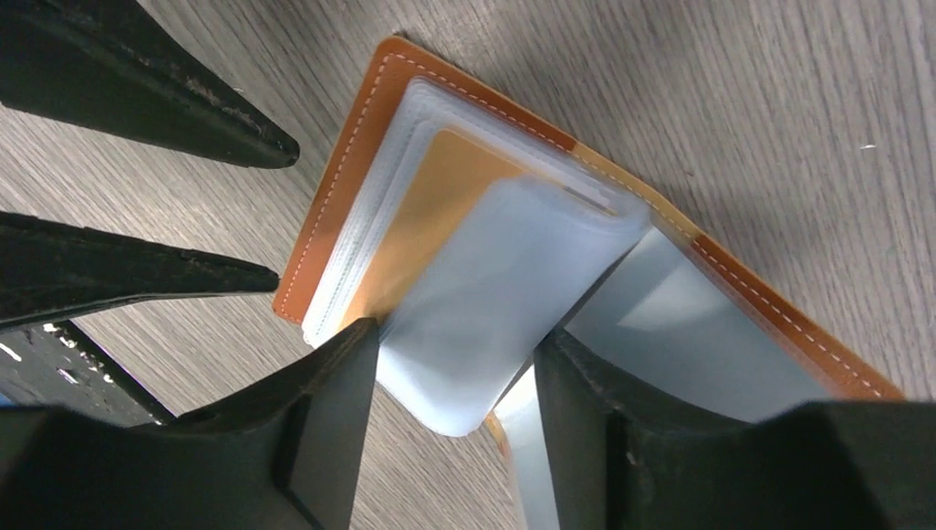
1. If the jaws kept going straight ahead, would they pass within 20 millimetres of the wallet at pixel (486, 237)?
No.
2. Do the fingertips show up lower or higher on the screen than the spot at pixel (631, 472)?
Higher.
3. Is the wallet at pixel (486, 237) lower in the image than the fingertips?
No.
